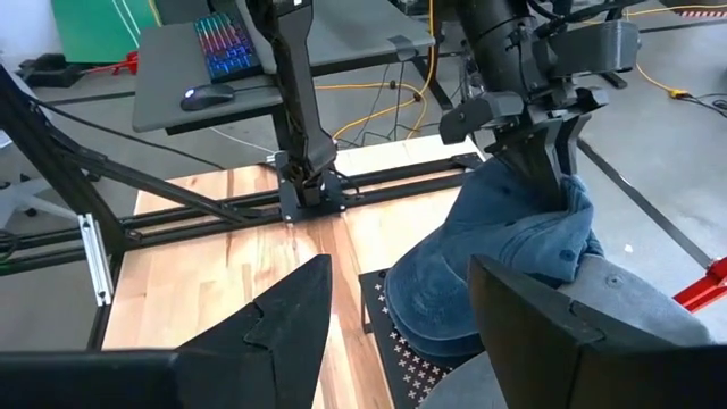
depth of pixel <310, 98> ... 57.2 cm
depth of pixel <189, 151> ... 214.2 cm
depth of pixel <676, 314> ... 21.9 cm
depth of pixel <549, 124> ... 28.4 cm
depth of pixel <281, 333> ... 6.2 cm
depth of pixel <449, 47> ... 308.7 cm
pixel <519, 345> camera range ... 7.7 cm
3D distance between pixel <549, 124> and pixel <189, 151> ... 222.3 cm
